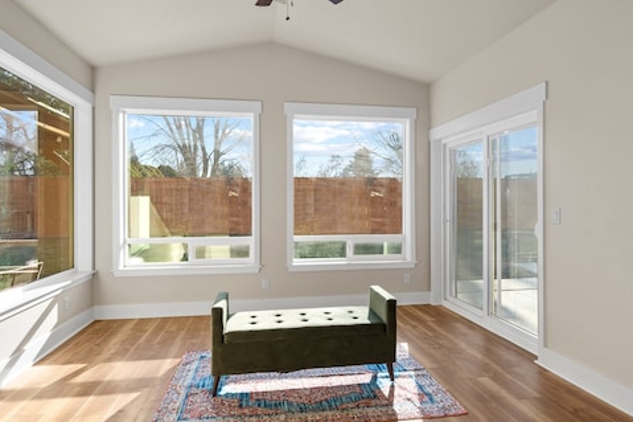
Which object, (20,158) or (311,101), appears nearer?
(20,158)

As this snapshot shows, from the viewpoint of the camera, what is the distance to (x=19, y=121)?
341cm

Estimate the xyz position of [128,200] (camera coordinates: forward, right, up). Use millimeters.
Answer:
(4758, -2158, 126)

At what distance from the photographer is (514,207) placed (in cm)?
388

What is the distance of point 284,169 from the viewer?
16.2 ft

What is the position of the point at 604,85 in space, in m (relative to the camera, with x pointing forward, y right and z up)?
(2.74, 1.94, 0.85)

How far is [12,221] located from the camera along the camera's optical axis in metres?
3.31

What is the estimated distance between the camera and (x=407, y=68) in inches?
191

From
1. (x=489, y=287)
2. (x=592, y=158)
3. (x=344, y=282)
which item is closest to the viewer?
(x=592, y=158)

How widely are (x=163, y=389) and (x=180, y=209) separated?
2309mm

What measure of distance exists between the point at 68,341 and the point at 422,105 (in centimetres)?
471

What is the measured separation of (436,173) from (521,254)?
1695 millimetres

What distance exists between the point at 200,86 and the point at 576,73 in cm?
374

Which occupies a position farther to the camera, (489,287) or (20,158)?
(489,287)

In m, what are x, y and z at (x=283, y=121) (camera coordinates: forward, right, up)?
(4.92, -0.40, 1.08)

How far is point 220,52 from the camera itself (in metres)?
4.80

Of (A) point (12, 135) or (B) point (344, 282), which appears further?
(B) point (344, 282)

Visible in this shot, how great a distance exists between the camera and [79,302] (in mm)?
4358

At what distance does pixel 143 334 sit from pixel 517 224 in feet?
12.4

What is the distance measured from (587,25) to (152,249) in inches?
181

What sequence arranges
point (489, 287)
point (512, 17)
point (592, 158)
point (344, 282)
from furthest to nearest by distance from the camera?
point (344, 282) → point (489, 287) → point (512, 17) → point (592, 158)

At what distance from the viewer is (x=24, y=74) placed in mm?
3397

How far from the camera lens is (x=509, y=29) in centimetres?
361
